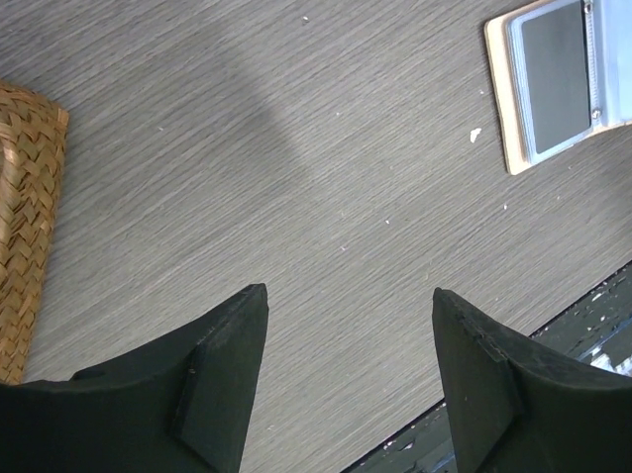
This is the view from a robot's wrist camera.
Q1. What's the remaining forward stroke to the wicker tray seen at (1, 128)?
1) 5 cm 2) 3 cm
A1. 1

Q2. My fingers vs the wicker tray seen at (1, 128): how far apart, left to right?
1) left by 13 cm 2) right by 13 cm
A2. 1

